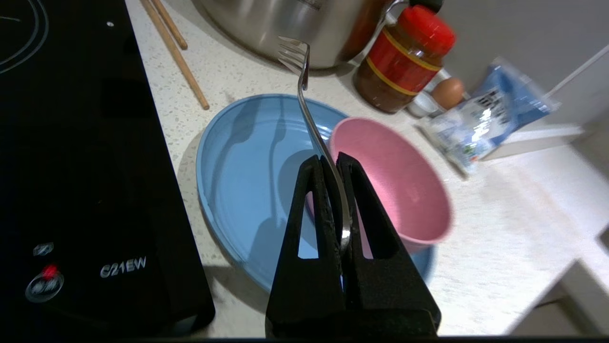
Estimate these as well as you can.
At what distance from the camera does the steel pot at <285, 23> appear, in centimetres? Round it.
I'd estimate 32 cm.
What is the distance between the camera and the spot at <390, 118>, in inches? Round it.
Roughly 16 in.
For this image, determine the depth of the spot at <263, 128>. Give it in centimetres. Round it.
27 cm from the camera.
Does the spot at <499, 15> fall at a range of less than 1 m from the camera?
yep
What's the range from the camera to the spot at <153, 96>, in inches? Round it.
That's 10 in.
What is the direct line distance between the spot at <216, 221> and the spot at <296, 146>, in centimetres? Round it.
Roughly 12 cm.
